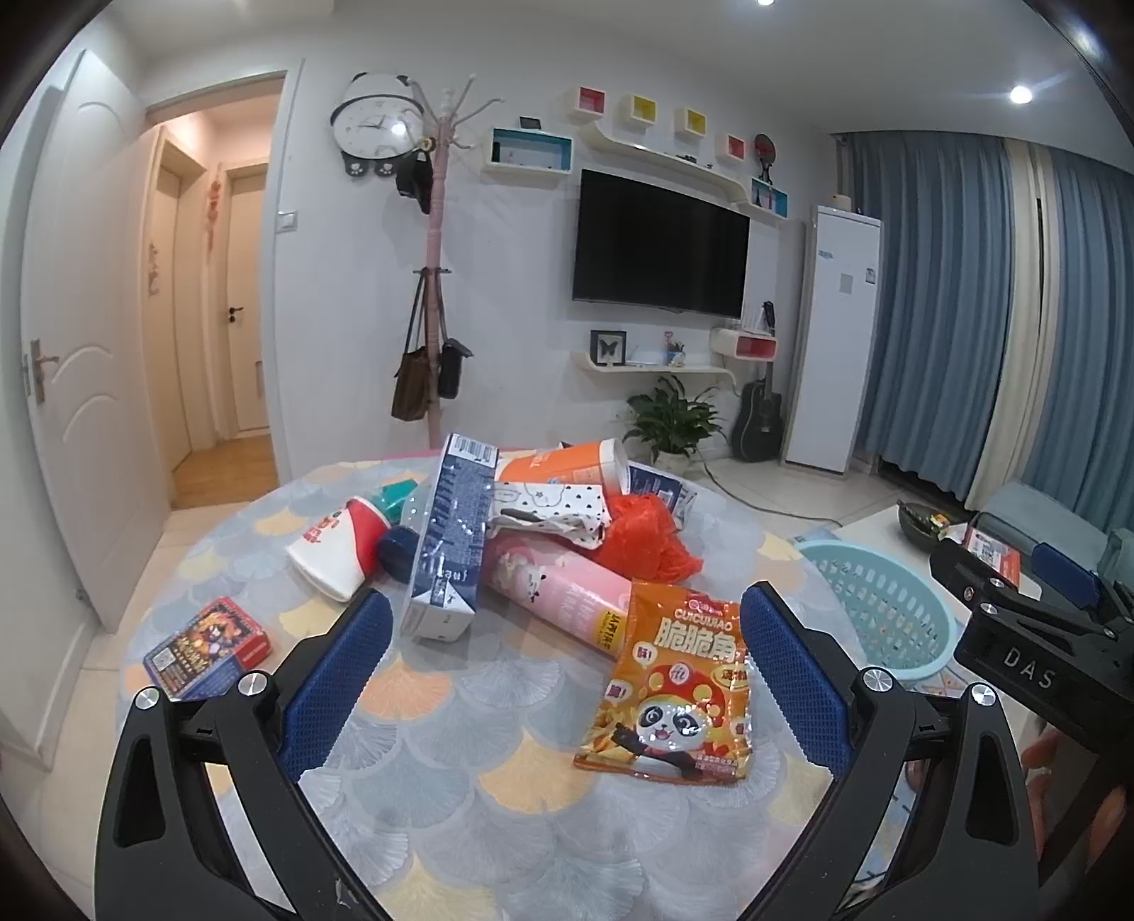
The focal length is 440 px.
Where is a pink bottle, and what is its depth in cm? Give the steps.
Position in the image: (533, 570)
Opposite edges: (541, 617), (576, 553)
Size in the image = √((576 - 541)² + (617 - 553)²) = 73 px
Actual size ≈ 4.7 cm
Depth = focal length × actual size / size in the image = 440 × 4.7 / 73 = 28.3 cm
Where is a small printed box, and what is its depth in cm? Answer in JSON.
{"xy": [218, 650], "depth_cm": 18.7}
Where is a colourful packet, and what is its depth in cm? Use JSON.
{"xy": [671, 718], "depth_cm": 19.0}
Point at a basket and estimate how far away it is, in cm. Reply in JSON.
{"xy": [907, 631], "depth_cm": 43.0}
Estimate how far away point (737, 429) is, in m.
2.612
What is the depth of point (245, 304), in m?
2.325
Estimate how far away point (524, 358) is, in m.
1.912
